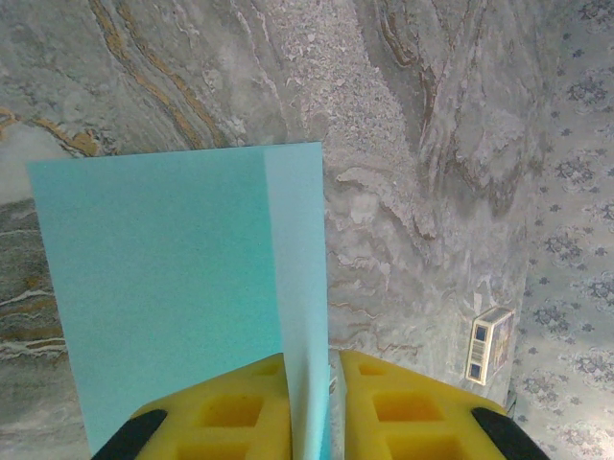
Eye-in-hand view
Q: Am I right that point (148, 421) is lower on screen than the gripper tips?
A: Yes.
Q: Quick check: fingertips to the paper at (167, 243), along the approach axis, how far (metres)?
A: I'd say 0.017 metres.
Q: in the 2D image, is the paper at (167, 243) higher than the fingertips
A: Yes.
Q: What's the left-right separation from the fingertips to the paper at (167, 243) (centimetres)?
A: About 3.9 centimetres left, I think.
